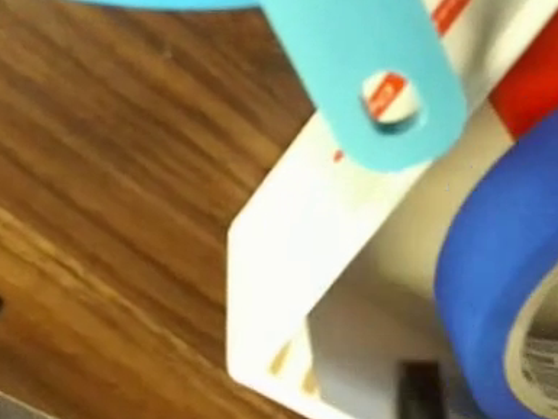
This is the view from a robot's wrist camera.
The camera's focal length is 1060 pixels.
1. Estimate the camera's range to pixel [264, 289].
218mm.
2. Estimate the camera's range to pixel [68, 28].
239mm.
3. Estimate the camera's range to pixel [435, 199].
250mm.
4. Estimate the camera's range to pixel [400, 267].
261mm.
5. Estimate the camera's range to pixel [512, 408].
213mm.
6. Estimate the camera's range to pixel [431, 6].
216mm.
